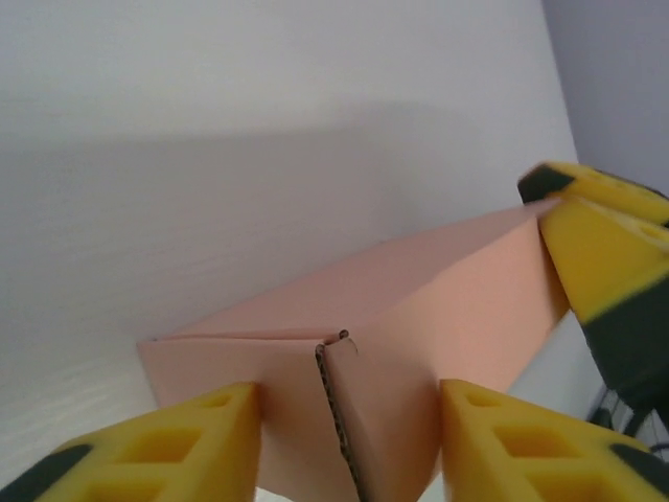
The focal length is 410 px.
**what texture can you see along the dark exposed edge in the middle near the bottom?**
corrugated

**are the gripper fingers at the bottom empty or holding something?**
they're holding something between them.

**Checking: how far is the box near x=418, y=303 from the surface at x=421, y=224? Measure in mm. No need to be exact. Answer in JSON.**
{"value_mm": 198}

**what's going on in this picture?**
yellow and black grippers are holding a salmon-pink cardboard box by a pale surface.

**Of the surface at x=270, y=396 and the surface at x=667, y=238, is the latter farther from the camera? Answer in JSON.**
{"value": true}

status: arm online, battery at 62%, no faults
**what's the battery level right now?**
it's at 62%

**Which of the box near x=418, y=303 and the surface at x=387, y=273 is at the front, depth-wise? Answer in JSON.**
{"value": "box near x=418, y=303"}

